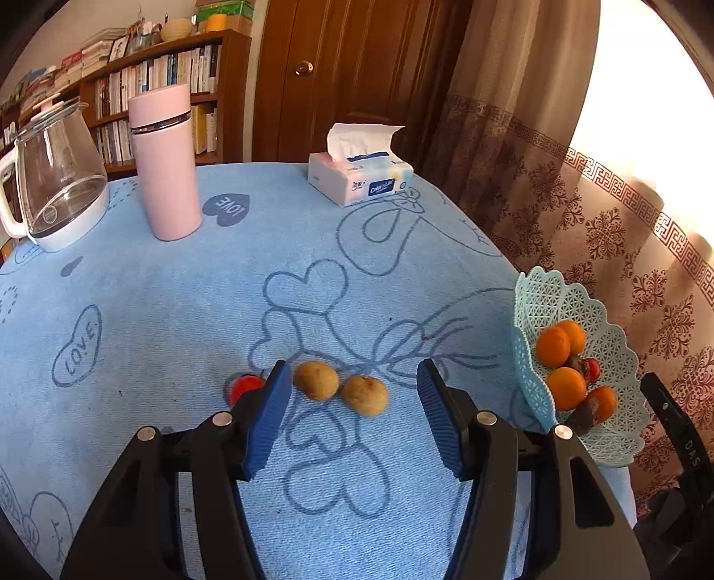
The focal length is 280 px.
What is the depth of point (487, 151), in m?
0.70
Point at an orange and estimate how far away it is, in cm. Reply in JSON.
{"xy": [554, 343], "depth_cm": 19.9}
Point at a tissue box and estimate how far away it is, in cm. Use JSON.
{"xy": [353, 180], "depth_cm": 31.5}
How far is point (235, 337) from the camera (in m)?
0.19
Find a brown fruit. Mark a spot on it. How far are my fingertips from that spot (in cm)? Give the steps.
Where the fingertips would meet: pixel (353, 365), depth ≈ 13.1 cm
Brown fruit: pixel (365, 395), depth ≈ 15.7 cm
Forward = object depth − fingertip depth = 15.7 − 13.1 = 2.6 cm
Right of the fingertips ≈ 0.7 cm
Down from the fingertips ≈ 2.6 cm
Distance = √(forward² + right² + down²) = √(2.6² + 0.7² + 2.6²) = 3.7 cm
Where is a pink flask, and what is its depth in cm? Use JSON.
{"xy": [159, 113], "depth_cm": 15.2}
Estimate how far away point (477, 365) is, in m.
0.21
